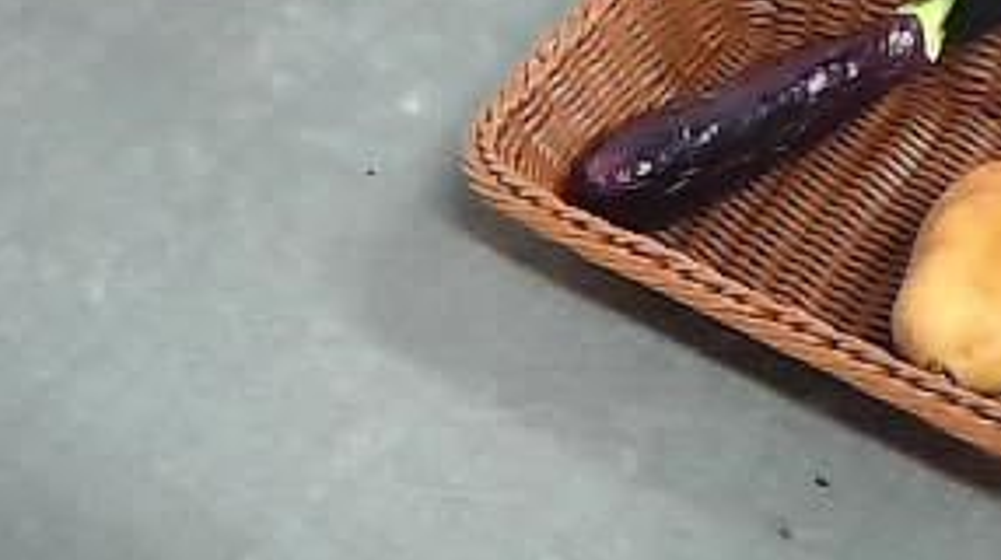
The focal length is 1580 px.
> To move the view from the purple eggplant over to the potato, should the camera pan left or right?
right
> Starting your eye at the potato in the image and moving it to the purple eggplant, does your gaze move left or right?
left
